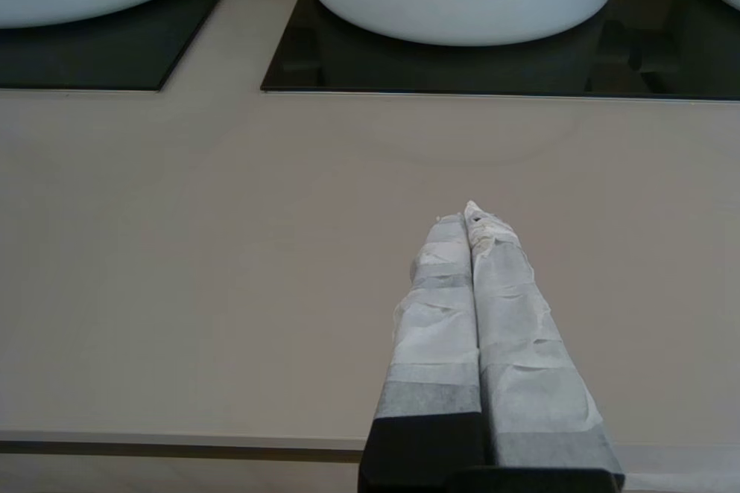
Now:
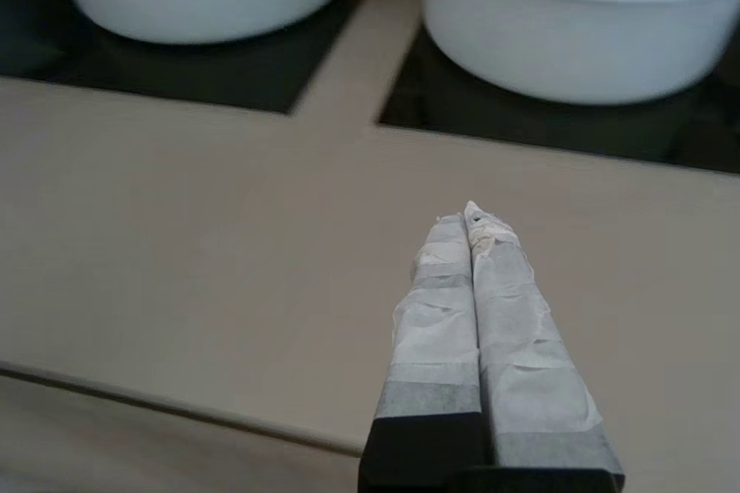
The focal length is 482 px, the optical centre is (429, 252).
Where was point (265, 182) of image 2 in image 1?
[138, 163]
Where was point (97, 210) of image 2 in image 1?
out of view
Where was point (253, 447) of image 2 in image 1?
[132, 467]
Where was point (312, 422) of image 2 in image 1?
[211, 423]
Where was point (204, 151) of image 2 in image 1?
[60, 139]
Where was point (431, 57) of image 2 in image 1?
[322, 18]
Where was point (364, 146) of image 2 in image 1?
[254, 112]
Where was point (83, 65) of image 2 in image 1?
out of view
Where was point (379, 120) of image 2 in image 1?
[269, 84]
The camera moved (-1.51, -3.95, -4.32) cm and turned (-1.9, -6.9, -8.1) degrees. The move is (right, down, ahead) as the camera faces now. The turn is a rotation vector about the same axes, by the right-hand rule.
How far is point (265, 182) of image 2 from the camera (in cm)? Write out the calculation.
Match in image 1: (138, 163)
Lens distortion: small
With the camera's turn undone = (138, 163) rotated by (1.9, 6.9, 8.1) degrees = (225, 118)
Shift in y = 118 - 182 = -64 px
Pixels from centre = 118 - 252 = -134 px
Depth = (focal length × move down - pixels from centre × move ahead) / shift = (482 × (-3.95) - (-134) × (-4.32)) / (-64) = (-1903.9 - 578.88) / (-64) = -2482.78 / (-64) = 38.8 cm
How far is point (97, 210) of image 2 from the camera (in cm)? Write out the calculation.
Match in image 1: out of view, so can't triangulate
Depth ≈ 36.9 cm
